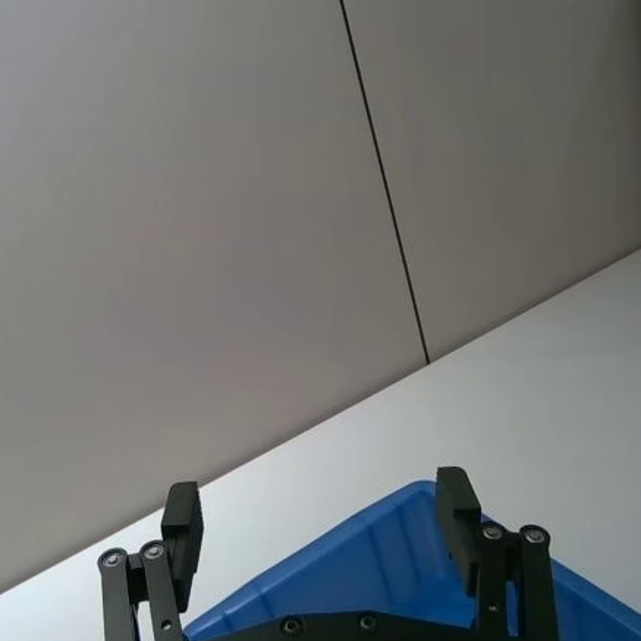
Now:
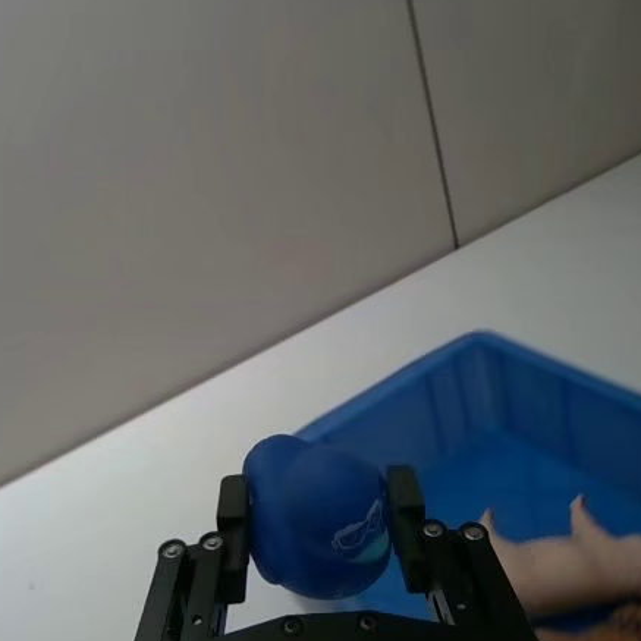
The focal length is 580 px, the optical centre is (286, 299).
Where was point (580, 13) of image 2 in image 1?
[539, 142]
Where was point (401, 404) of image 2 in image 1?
[344, 559]
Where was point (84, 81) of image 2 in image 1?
[58, 219]
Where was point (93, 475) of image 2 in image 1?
[47, 609]
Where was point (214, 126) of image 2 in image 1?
[184, 257]
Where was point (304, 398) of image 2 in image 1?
[264, 529]
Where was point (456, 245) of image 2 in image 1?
[427, 360]
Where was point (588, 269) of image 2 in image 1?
[550, 394]
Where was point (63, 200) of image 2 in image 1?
[34, 330]
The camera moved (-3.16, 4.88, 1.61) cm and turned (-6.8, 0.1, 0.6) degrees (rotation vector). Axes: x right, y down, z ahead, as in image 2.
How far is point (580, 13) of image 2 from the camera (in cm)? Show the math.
Same point in image 1: (539, 142)
Lens distortion: small
Corrected for the turn = (539, 142) rotated by (6.8, -0.1, -0.6) degrees = (546, 63)
Disparity in y = 63 − 13 = 50 px
Pixels from centre = 63 − 299 = -236 px
Depth = (focal length × move down − pixels from centre × move ahead) ÷ disparity = (580 × 4.88 − (-236) × 1.61) ÷ 50 = (2830.4 − (-379.96)) ÷ 50 = 3210.36 ÷ 50 = 64.2 cm
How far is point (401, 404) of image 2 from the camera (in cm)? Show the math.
Same point in image 1: (344, 559)
Lens distortion: small
Corrected for the turn = (344, 559) rotated by (6.8, -0.1, -0.6) degrees = (343, 480)
Disparity in y = 480 − 404 = 76 px
Pixels from centre = 480 − 299 = 181 px
Depth = (focal length × move down − pixels from centre × move ahead) ÷ disparity = (580 × 4.88 − 181 × 1.61) ÷ 76 = (2830.4 − 291.41) ÷ 76 = 2538.99 ÷ 76 = 33.4 cm
